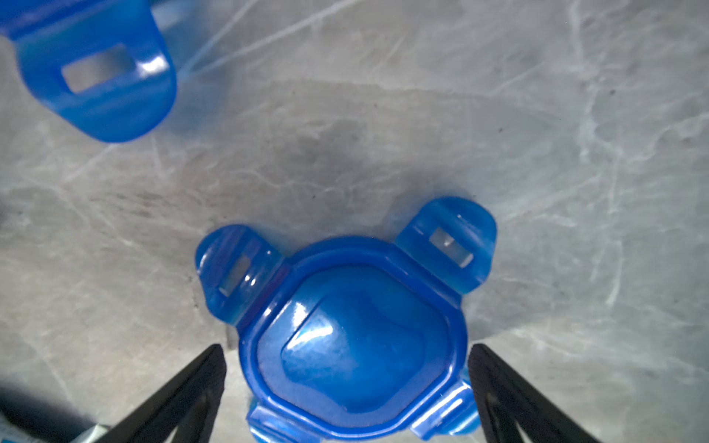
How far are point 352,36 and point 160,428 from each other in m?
0.111

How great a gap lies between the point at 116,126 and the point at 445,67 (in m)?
0.089

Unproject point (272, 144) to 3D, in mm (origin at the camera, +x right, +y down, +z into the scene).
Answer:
(-23, -21, 79)

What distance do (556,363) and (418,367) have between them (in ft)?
0.211

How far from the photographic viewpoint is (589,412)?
11.8 centimetres

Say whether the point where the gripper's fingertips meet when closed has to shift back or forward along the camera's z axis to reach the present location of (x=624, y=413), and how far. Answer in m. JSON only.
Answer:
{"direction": "forward", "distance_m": 0.023}

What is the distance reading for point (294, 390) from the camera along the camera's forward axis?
0.328 feet

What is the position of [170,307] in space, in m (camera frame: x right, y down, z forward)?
(-0.068, 0.033, 0.096)

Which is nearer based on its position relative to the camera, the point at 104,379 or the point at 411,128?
the point at 411,128

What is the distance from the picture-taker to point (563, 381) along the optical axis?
11.2 cm

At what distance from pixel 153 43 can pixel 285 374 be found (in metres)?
0.104

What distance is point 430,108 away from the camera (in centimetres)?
7.7

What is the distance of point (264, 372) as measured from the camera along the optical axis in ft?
0.317

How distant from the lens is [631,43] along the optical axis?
0.073 metres

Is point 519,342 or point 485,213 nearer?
point 485,213

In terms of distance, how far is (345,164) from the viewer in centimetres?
8.2

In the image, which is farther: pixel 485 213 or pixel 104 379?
pixel 104 379

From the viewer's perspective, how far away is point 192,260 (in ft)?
0.297

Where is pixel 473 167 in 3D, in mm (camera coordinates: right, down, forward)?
(42, -15, 83)

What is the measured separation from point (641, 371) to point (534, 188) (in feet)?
0.338

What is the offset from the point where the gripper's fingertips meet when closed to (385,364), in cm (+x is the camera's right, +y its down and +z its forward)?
(1.5, 0.5, 0.3)

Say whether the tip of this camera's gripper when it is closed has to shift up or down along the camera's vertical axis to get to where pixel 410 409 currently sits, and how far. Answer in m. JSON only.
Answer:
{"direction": "down", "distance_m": 0.025}

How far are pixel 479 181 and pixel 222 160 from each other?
85 millimetres

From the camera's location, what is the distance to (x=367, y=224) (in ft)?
0.290

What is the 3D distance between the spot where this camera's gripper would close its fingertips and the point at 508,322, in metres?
0.067
